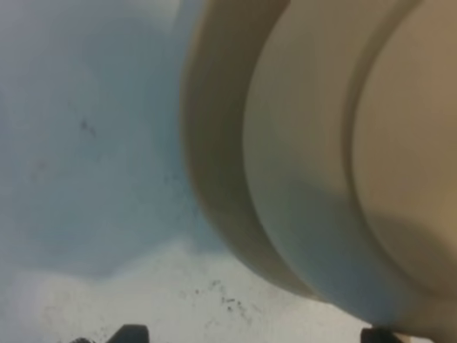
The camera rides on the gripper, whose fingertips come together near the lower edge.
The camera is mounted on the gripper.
Query: How much up or down, in end-effector terms, separates the jaws' aim from the teapot seen at (374, 174)?
(a) 4.5 centimetres down (b) 4.5 centimetres up
Result: b
Query: can u tell if the teapot seen at (374, 174) is left or right of gripper
(a) right (b) left
Result: a
